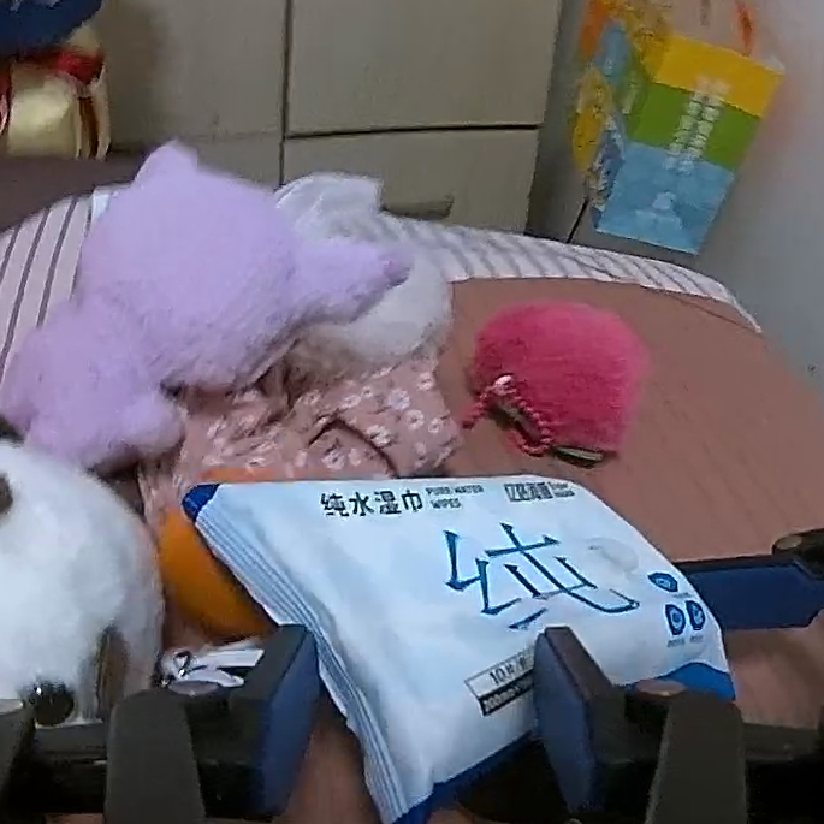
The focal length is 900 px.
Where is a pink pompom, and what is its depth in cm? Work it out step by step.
Location: (561, 379)
Endpoints: (470, 356), (637, 400)
Size in pixels = √((637 - 470)² + (400 - 356)²) = 173 px
Real size ≈ 5.9 cm
Depth = focal length × real size / size in pixels = 900 × 5.9 / 173 = 30.7 cm
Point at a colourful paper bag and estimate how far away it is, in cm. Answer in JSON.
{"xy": [675, 144], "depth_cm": 70.5}
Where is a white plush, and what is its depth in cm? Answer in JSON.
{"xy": [1, 590], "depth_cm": 14.3}
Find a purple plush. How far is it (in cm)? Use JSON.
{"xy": [194, 301], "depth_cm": 23.1}
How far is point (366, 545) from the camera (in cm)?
18.4
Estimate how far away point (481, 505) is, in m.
0.209
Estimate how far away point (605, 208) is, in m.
0.760
